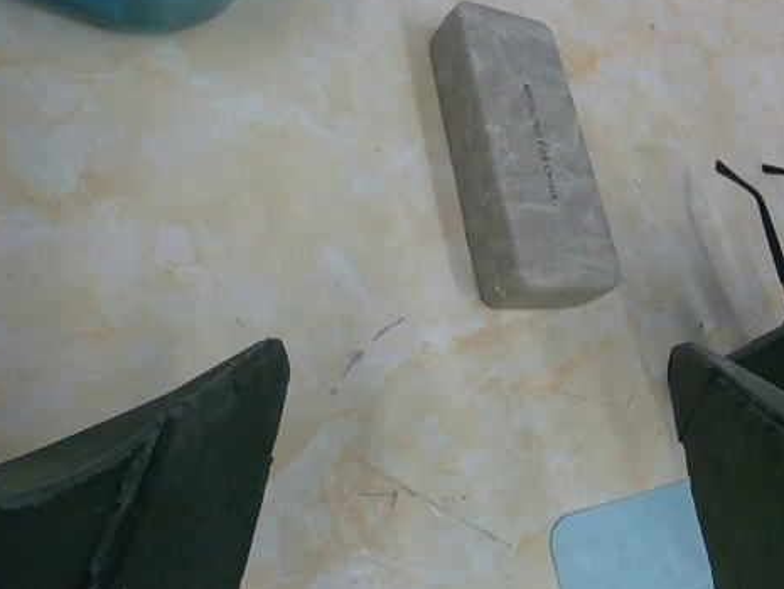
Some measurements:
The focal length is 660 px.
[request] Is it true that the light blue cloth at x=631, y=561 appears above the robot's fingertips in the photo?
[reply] no
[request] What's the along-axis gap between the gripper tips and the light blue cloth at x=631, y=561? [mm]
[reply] 15 millimeters
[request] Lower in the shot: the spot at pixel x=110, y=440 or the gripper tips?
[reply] the spot at pixel x=110, y=440
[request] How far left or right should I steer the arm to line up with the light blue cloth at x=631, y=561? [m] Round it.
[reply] 0.07 meters right
